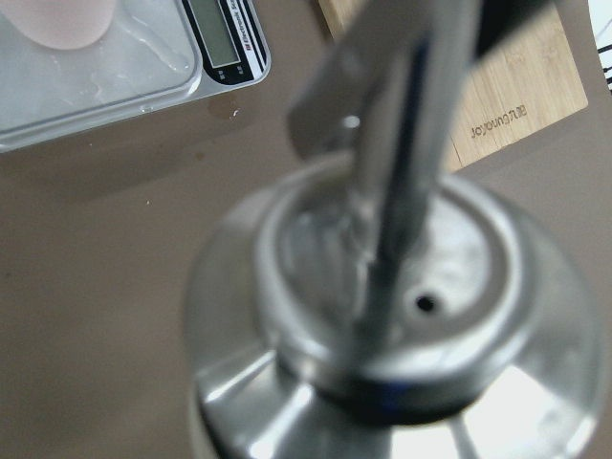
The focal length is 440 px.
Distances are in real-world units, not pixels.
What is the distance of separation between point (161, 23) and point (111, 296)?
0.184m

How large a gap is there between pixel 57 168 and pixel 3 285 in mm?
82

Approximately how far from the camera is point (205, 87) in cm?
30.8

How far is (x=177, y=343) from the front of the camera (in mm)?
318

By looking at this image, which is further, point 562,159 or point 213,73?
point 562,159

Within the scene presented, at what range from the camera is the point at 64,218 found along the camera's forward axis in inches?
11.61

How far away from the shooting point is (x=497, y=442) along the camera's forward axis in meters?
0.129

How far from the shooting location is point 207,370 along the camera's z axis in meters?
0.141

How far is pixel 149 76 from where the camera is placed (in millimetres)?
280

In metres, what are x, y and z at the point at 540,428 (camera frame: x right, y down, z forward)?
(0.075, 0.065, 0.142)

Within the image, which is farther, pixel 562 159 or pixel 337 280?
pixel 562 159

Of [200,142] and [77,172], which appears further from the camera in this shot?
[200,142]

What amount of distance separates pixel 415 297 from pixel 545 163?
0.381 m

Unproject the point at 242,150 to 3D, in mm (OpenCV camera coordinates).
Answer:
(-50, -59, 338)

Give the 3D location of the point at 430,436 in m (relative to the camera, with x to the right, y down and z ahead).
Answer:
(0.035, 0.059, 0.124)

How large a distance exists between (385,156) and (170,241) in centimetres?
23.6

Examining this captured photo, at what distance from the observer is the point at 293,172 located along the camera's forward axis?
1.131ft

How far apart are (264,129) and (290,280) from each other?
9.05 inches

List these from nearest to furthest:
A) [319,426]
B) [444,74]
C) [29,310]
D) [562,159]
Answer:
[444,74] → [319,426] → [29,310] → [562,159]

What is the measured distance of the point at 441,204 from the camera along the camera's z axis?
0.167 metres

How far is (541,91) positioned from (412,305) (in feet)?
1.245

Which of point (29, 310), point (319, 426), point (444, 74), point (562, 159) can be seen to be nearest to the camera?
point (444, 74)

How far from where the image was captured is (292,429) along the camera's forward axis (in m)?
0.122
